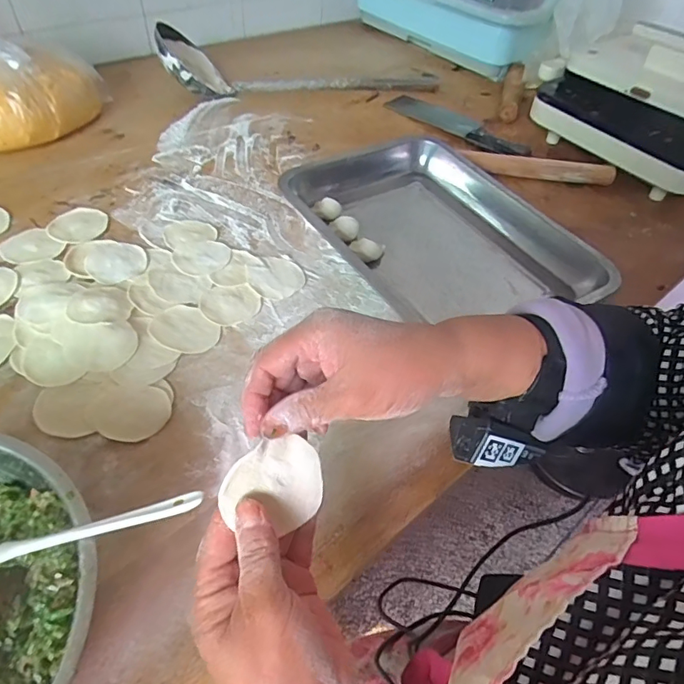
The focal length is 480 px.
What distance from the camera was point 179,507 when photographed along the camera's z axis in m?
0.26

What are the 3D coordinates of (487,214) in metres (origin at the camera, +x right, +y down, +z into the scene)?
(0.188, -0.164, 0.624)

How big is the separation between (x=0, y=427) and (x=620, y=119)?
2.681 feet

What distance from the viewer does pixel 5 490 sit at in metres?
0.31

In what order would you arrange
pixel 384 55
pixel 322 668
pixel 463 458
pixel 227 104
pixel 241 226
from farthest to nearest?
pixel 384 55, pixel 227 104, pixel 241 226, pixel 463 458, pixel 322 668

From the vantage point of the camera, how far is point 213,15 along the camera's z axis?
3.354ft

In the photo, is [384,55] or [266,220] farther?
[384,55]

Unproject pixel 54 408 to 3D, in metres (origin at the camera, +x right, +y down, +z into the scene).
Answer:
(-0.238, 0.055, 0.401)

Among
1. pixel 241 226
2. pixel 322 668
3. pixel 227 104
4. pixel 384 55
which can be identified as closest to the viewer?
pixel 322 668

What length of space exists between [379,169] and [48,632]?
1.997ft

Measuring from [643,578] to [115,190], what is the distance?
65.4 centimetres

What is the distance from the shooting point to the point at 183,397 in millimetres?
421

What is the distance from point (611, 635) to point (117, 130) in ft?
2.67

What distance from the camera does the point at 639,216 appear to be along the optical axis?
0.66 m

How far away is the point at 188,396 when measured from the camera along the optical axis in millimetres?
423

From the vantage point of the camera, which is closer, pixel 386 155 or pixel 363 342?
pixel 363 342

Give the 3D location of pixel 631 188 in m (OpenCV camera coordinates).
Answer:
(0.420, -0.222, 0.700)

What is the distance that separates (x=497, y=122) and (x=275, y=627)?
2.790ft

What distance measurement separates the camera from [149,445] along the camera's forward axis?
1.281 ft

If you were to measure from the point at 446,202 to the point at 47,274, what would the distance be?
0.49 metres

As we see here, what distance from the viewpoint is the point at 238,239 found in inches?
22.51

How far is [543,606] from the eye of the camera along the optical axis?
21.1cm

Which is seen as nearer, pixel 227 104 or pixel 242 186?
pixel 242 186
